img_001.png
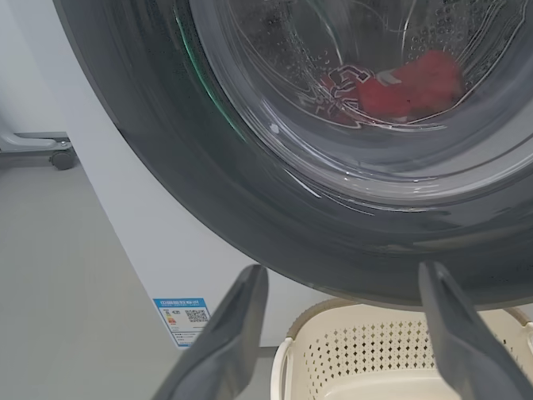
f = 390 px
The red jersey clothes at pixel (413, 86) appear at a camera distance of 15.1 in.
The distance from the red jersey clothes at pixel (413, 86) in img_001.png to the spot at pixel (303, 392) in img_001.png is 13.9 in.
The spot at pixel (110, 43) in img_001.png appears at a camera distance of 11.0 in.
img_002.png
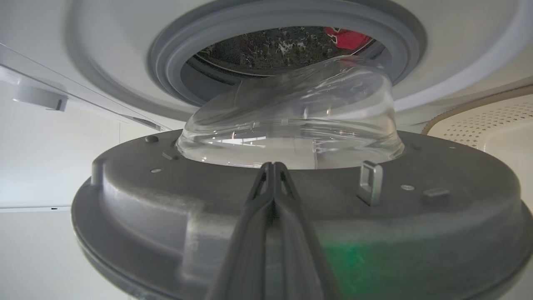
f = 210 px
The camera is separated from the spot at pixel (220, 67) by 12.0 in.
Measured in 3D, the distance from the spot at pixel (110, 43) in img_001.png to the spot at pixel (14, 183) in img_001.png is 38.0 in.
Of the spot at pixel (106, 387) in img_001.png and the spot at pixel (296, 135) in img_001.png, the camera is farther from the spot at pixel (106, 387) in img_001.png.
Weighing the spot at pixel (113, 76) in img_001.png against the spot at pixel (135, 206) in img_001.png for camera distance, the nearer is the spot at pixel (113, 76) in img_001.png.
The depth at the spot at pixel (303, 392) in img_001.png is 16.8 in.
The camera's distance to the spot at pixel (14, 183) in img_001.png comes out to 42.7 in.
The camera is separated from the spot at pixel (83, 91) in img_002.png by 9.9 in.
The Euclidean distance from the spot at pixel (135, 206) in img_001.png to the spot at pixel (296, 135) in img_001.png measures 6.9 in.
